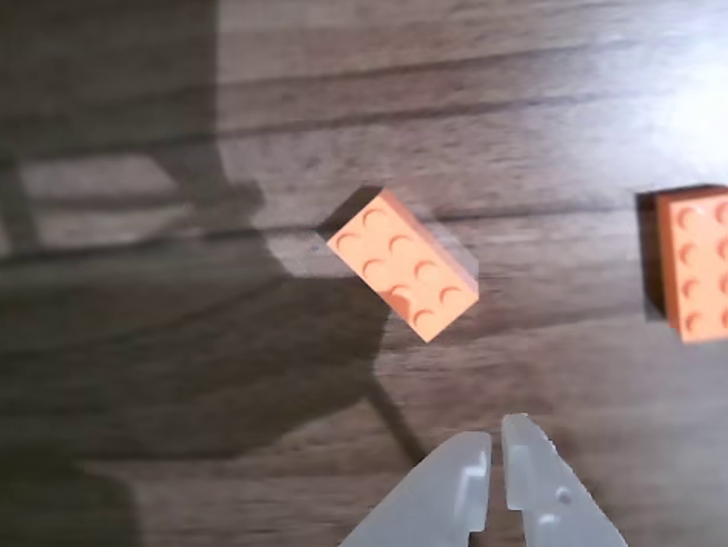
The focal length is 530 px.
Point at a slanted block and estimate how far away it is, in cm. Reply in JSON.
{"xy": [402, 264], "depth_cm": 11.5}
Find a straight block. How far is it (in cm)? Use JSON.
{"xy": [704, 261], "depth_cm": 11.3}
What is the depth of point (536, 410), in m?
0.136
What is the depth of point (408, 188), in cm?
12.1
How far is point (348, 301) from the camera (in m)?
0.128
